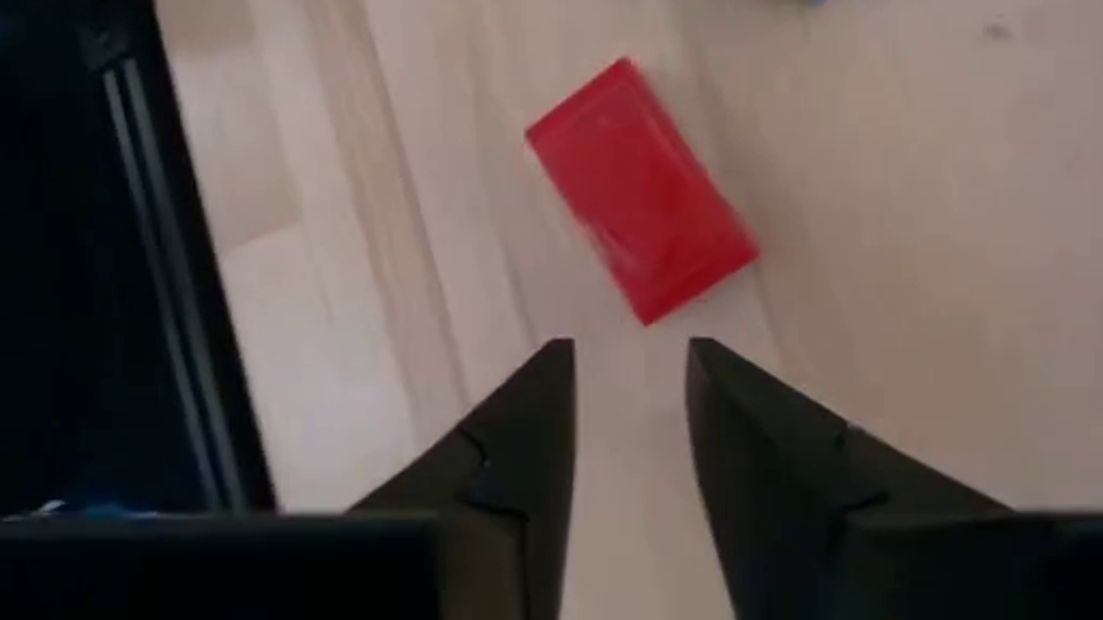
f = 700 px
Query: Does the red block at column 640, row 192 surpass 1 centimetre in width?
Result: yes
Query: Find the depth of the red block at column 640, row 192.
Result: 17.6 centimetres
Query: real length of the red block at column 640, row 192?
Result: 6.1 centimetres
